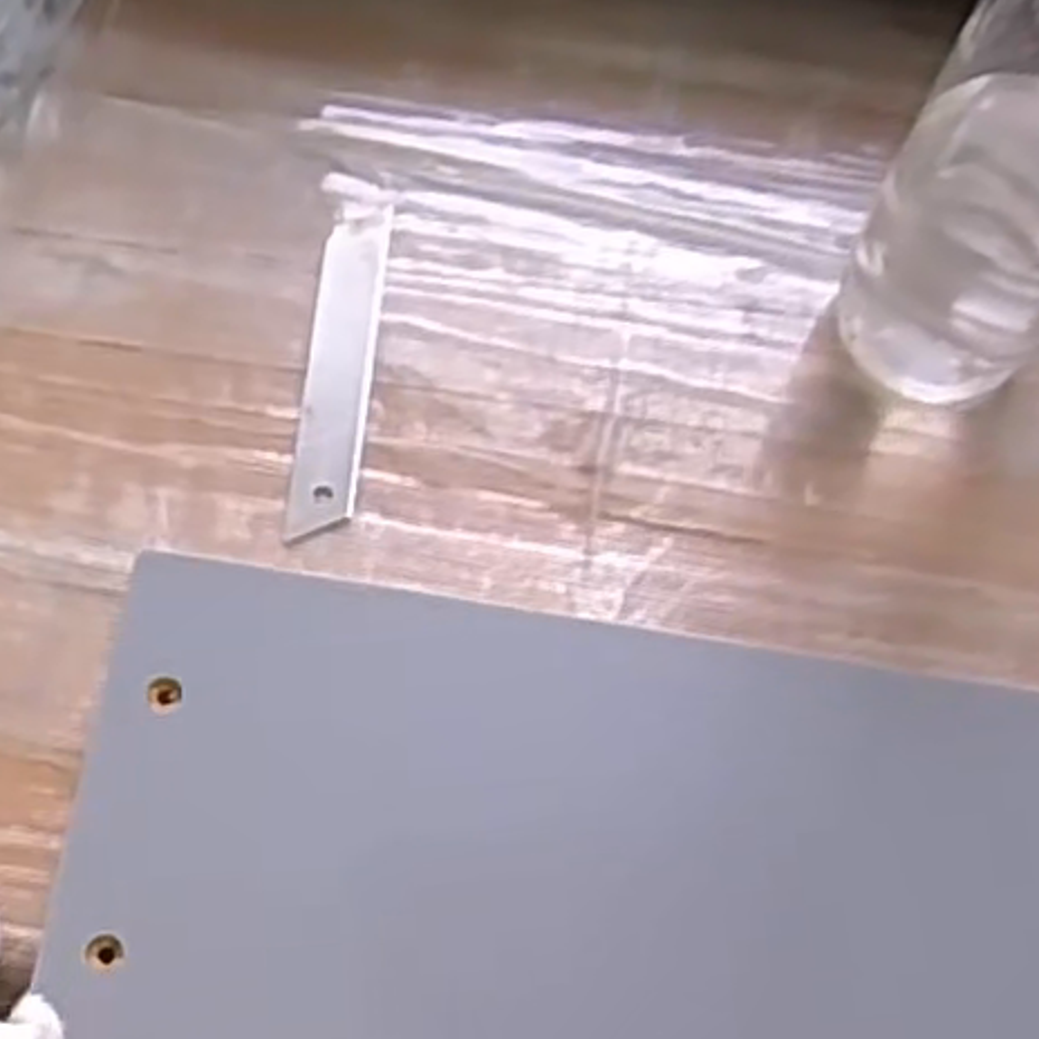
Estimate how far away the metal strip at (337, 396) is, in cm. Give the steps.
Opposite edges: (362, 204), (316, 538)
Actual span ≈ 9.2 cm
Span in the image = √((362 - 316)² + (538 - 204)²) = 337 px
Focal length ≈ 1430 px
Distance = focal length · actual span / span in the image = 1430 · 9.2 / 337 = 39.0 cm
